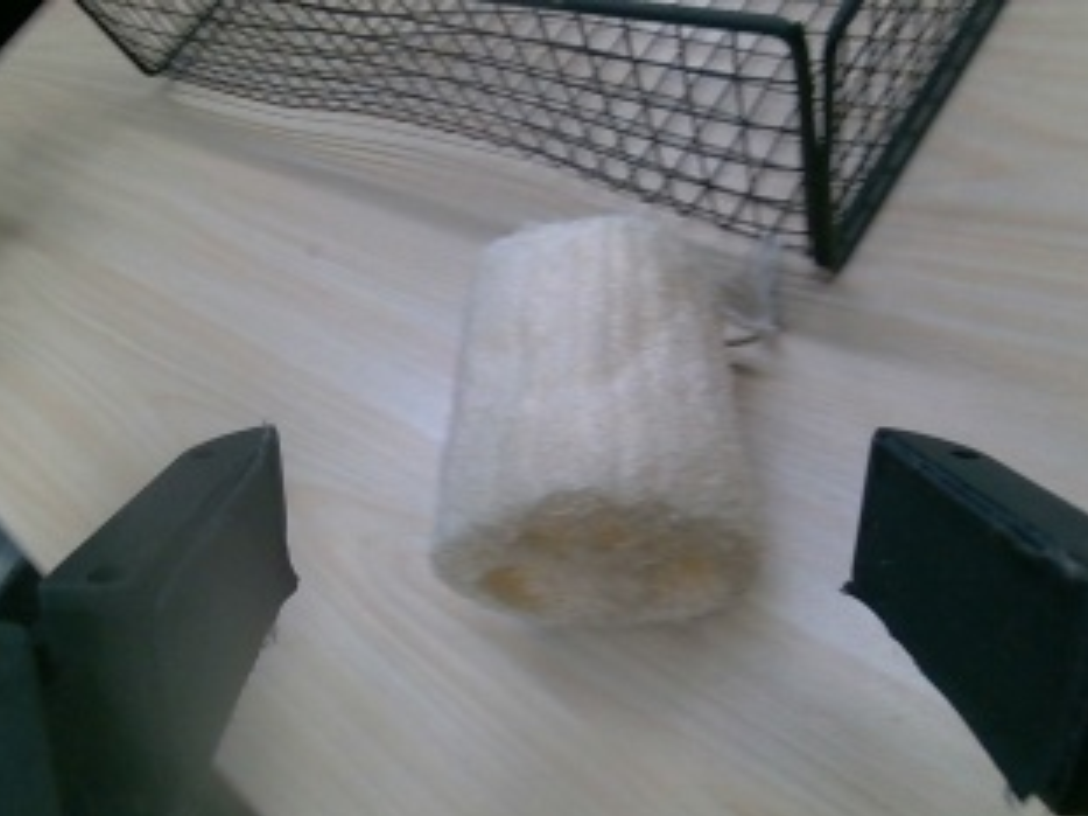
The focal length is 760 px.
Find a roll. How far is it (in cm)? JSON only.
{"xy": [596, 422], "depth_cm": 13.6}
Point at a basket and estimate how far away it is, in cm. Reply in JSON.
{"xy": [603, 89], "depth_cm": 26.5}
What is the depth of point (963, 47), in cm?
21.3
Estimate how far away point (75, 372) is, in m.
0.314
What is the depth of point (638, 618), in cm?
17.1
